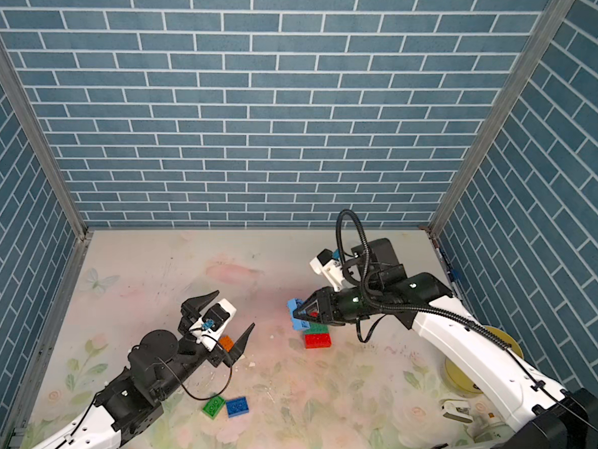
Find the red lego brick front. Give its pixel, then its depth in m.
(312, 340), 0.939 m
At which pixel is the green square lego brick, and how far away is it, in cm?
(214, 404), 85.7 cm
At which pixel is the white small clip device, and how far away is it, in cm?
(455, 409), 84.8 cm
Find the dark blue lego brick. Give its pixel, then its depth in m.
(235, 407), 0.859 m
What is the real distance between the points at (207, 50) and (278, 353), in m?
0.742
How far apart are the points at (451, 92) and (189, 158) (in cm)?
69.7
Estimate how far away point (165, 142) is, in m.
1.026
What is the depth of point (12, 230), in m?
0.909
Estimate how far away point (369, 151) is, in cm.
104.7
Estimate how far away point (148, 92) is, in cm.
91.8
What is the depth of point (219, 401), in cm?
86.2
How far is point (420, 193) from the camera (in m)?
1.166
